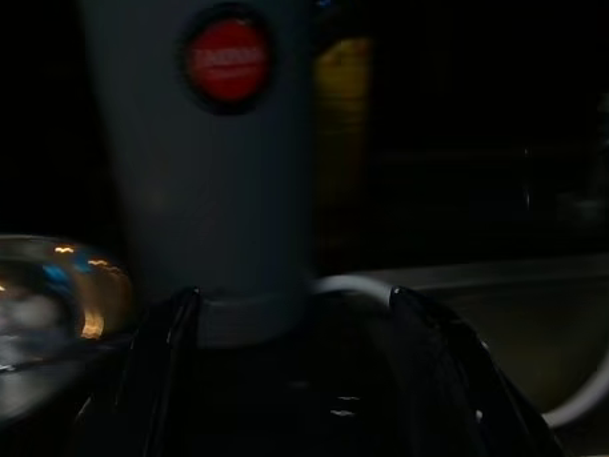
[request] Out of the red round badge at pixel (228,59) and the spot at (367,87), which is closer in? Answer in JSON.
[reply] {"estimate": "red round badge at pixel (228,59)"}
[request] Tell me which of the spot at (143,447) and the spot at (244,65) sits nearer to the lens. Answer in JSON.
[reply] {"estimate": "spot at (143,447)"}
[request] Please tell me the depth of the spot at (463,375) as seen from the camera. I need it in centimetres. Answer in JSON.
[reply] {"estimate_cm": 7.9}
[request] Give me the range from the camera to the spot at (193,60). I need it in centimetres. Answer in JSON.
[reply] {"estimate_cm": 23.9}
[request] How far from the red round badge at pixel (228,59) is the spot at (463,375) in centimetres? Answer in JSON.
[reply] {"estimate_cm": 19.9}
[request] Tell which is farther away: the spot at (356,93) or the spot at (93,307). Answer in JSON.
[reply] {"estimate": "spot at (356,93)"}
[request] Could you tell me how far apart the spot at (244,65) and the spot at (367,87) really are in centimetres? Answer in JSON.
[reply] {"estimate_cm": 19.5}
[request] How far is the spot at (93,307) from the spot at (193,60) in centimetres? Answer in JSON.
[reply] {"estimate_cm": 12.0}
